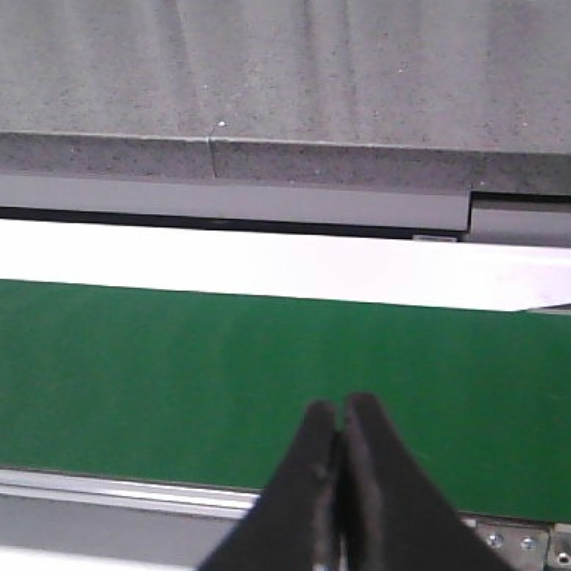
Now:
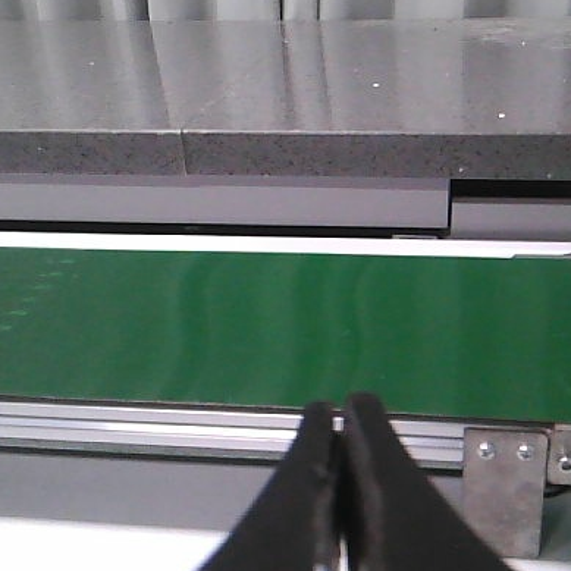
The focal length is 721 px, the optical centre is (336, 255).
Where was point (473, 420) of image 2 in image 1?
[484, 516]
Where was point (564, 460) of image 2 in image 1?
[562, 555]
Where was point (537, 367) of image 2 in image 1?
[544, 454]
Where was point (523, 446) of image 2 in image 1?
[527, 539]
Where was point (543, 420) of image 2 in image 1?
[545, 518]
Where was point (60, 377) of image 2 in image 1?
[119, 452]
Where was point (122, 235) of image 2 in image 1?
[153, 228]
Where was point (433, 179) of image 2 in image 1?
[454, 191]
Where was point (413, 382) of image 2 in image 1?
[432, 468]
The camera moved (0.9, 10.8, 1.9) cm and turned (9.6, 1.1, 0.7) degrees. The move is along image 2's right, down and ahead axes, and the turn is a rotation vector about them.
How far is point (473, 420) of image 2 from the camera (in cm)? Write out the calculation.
Same point in image 1: (484, 516)
Lens distortion: small
With the camera's turn undone = (484, 516) rotated by (-9.6, -1.1, -0.7) degrees = (485, 660)
Disparity in y = 660 − 420 = 240 px
Pixels from centre = 660 − 255 = 405 px
Depth = (focal length × move down − pixels from centre × move ahead) ÷ disparity = (721 × 10.8 − 405 × 1.9) ÷ 240 = (7786.8 − 769.5) ÷ 240 = 7017.3 ÷ 240 = 29.2 cm
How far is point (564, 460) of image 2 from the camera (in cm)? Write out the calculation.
Same point in image 1: (562, 555)
Lens distortion: small
With the camera's turn undone = (562, 555) rotated by (-9.6, -1.1, -0.7) degrees = (571, 703)
Disparity in y = 703 − 460 = 243 px
Pixels from centre = 703 − 255 = 448 px
Depth = (focal length × move down − pixels from centre × move ahead) ÷ disparity = (721 × 10.8 − 448 × 1.9) ÷ 243 = (7786.8 − 851.2) ÷ 243 = 6935.6 ÷ 243 = 28.5 cm
